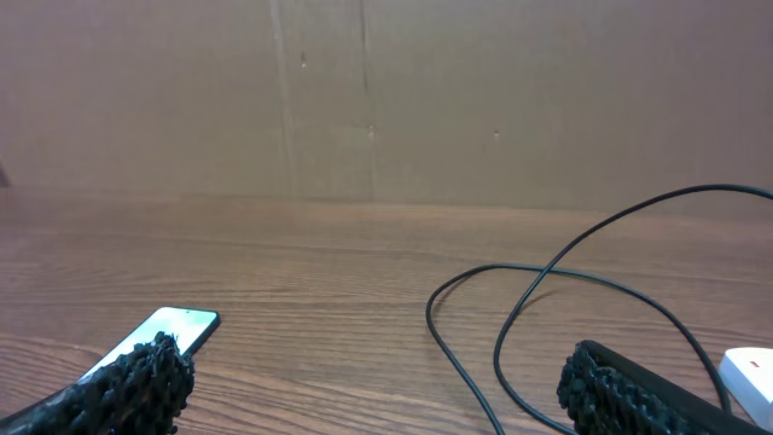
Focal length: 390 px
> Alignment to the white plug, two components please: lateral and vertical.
I'd say 26.7 cm right and 14.5 cm down.
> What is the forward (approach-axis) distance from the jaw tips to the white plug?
14.6 cm more.
